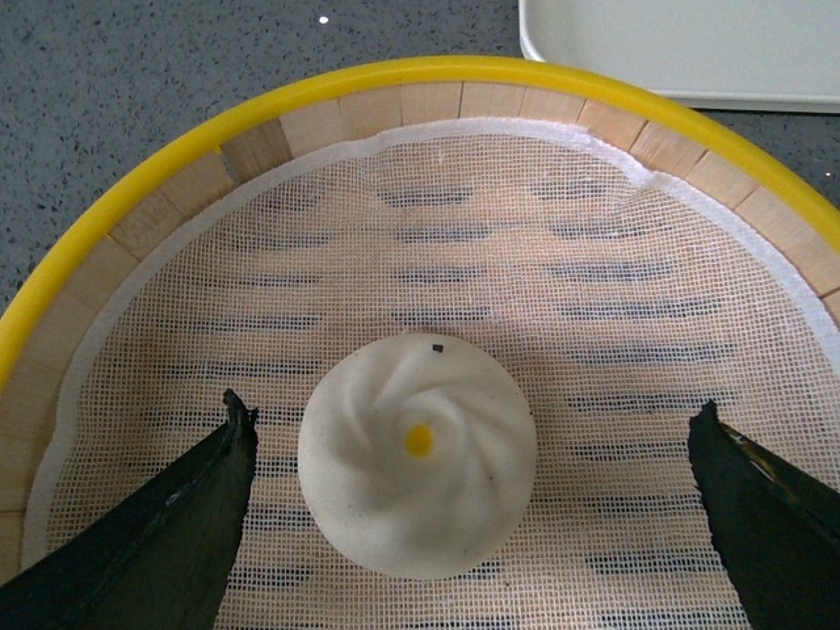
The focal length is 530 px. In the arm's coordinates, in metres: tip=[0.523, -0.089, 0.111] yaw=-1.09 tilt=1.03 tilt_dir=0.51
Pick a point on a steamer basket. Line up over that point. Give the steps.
Steamer basket: pixel (355, 104)
Going straight down, the gripper lands at: (463, 443)
Error right in the image ~ -0.027 m
Error up in the image ~ 0.089 m
Image right, in the arm's axes = (cos(yaw), sin(yaw)) = (cos(-1.09), sin(-1.09)) = (0.462, -0.887)
Image up, in the arm's axes = (-sin(yaw), cos(yaw)) = (0.887, 0.462)
Move = error right * image right + error up * image up = -0.027 * (0.462, -0.887) + 0.089 * (0.887, 0.462) = (0.066, 0.065) m
Target = tip + move = (0.523, -0.089) + (0.066, 0.065) = (0.589, -0.024) m
Distance to move = sqrt(0.066**2 + 0.065**2) = 0.093 m
Lined up before moving (within 0.02 m)? 0.093 >= 0.02, so no
